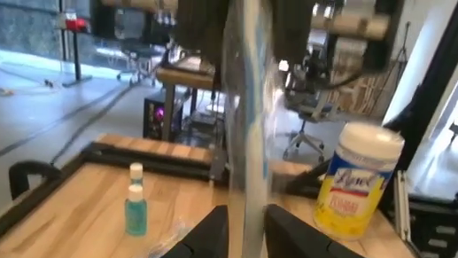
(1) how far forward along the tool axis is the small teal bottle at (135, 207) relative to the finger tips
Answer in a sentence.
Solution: Along where the gripper points, the separation between its tips and the small teal bottle at (135, 207) is 318 mm.
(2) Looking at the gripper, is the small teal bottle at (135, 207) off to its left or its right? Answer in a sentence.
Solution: To reach the small teal bottle at (135, 207), the hand has to go left.
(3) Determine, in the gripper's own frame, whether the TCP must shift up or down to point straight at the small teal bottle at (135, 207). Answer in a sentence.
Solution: In the gripper's own frame, the vertical direction toward the small teal bottle at (135, 207) is down.
